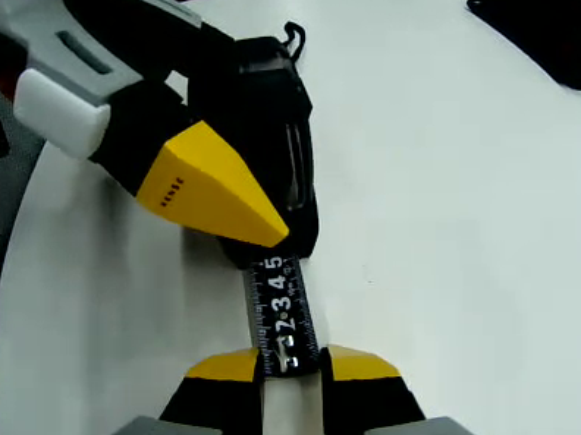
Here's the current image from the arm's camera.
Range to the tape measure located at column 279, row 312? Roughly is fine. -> ~0.12 m
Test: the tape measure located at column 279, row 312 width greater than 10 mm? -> yes
